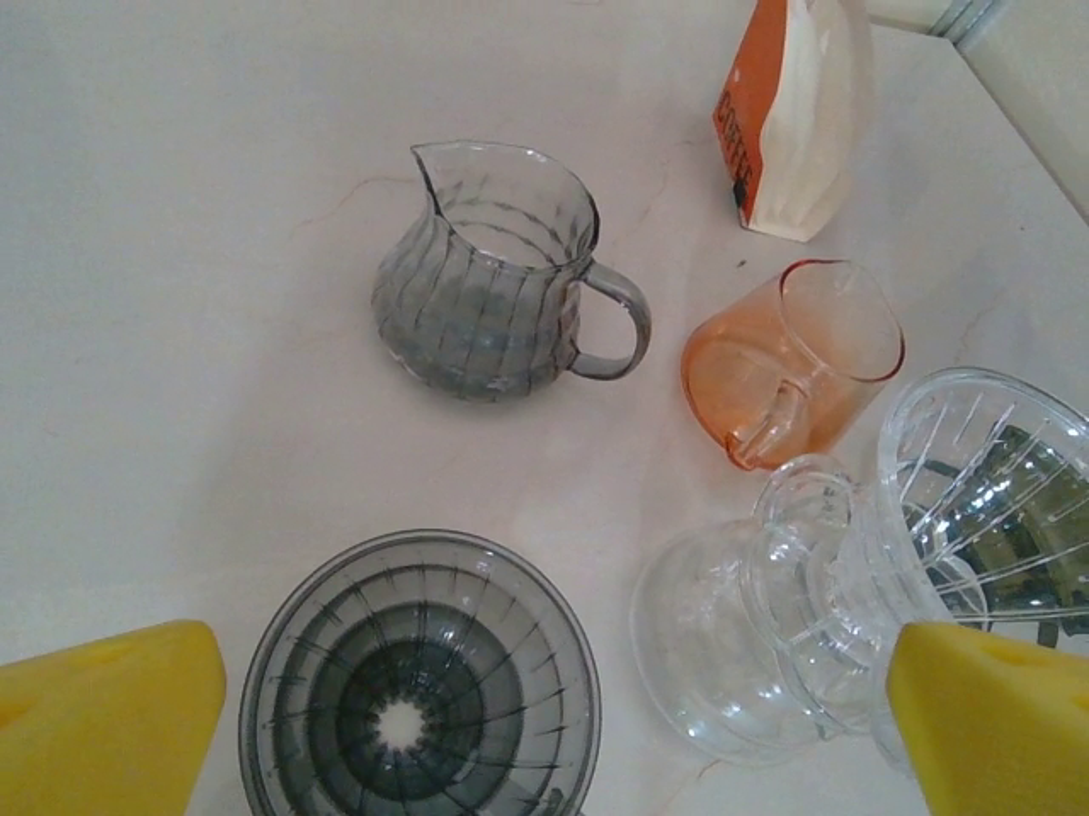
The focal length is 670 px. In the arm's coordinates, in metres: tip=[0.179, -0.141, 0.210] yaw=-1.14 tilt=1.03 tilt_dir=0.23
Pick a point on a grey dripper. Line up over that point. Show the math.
Grey dripper: pixel (419, 680)
Where the gripper would land: (393, 754)
Offset right in the image ≈ 0.006 m
Offset up in the image ≈ 0.026 m
Image right, in the arm's axes = (cos(yaw), sin(yaw)) = (cos(-1.14), sin(-1.14)) = (0.418, -0.909)
Image up, in the arm's axes = (-sin(yaw), cos(yaw)) = (0.909, 0.418)
Move = offset right * image right + offset up * image up = 0.006 * (0.418, -0.909) + 0.026 * (0.909, 0.418) = (0.026, 0.005) m
Target = tip + move = (0.179, -0.141) + (0.026, 0.005) = (0.205, -0.136) m
Length of the move = sqrt(0.026^2 + 0.005^2) = 0.026 m
Lined up before moving (within 0.02 m)? 0.026 >= 0.02, so no
